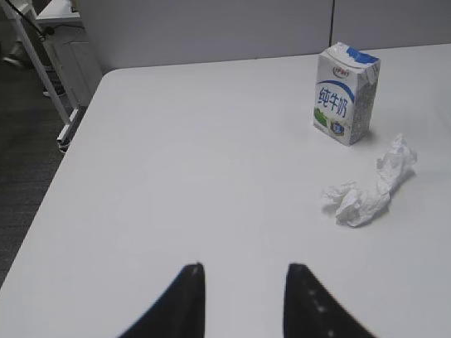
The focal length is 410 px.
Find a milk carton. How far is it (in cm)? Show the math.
Location: (347, 94)
Edges: (339, 143), (350, 47)
Span in the image = √((350 − 339)² + (143 − 47)²) = 97 px
Real span ≈ 11.2 cm
Distance from the camera = focal length × real span / span in the image = 410 × 11.2 / 97 = 47.3 cm
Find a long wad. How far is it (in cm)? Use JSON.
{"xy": [371, 188], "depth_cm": 45.7}
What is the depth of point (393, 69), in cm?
62.0
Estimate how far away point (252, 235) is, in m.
0.424
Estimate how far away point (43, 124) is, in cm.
173.6
